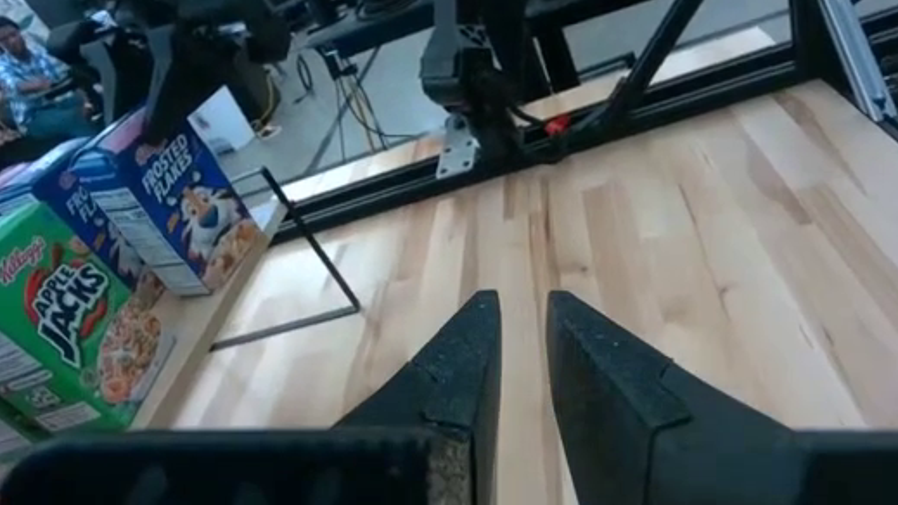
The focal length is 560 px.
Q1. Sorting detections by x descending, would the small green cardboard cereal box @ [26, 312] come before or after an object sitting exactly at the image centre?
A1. After.

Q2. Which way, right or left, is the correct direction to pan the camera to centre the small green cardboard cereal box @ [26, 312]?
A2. Left.

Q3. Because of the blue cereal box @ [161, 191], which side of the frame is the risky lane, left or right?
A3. Left.

